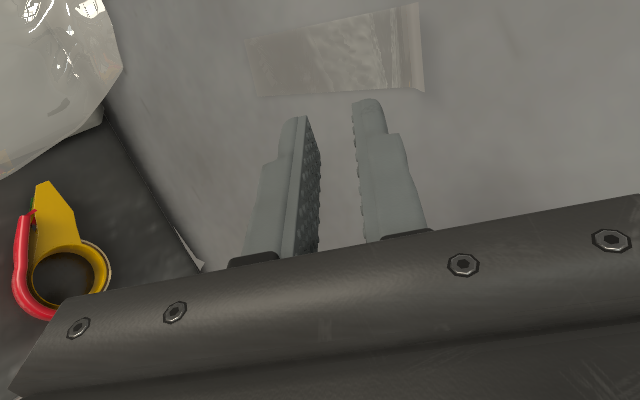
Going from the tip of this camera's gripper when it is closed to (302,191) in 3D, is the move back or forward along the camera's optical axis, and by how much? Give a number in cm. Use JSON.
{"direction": "back", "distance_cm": 4.0}

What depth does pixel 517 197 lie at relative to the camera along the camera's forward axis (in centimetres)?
22.4

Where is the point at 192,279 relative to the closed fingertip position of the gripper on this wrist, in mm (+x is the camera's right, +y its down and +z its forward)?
(-31, 43, -77)

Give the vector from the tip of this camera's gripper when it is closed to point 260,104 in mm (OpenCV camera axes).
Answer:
(-58, -56, 179)

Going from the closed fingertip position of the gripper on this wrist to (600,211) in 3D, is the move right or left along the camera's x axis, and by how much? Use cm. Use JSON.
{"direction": "right", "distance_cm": 3.8}

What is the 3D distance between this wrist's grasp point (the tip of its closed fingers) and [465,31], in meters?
0.11

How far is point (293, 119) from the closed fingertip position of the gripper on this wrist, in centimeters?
1.8

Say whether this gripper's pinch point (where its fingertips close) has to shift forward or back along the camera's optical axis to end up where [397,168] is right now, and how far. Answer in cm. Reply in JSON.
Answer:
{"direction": "back", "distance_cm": 4.7}

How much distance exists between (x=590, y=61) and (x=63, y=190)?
538mm

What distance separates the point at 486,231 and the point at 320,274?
2.9 cm

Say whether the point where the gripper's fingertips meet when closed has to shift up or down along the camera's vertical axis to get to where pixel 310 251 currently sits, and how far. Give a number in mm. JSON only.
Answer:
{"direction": "down", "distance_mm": 42}

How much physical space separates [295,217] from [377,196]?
0.073ft

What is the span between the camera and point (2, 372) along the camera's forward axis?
0.40 metres

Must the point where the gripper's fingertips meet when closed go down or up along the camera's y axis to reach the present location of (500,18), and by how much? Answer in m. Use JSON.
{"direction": "up", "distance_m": 0.065}

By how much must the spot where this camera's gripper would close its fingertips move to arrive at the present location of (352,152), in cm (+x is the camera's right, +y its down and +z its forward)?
(1.9, -0.9, 13.8)

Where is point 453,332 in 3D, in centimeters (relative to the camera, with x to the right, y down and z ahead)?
(1.8, 1.8, 5.1)

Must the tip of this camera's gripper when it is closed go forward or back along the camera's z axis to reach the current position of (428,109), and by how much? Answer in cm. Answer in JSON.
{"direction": "forward", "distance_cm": 8.5}

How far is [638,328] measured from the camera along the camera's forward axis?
0.146ft

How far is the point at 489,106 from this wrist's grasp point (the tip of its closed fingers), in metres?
0.11

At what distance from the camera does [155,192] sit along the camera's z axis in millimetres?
548
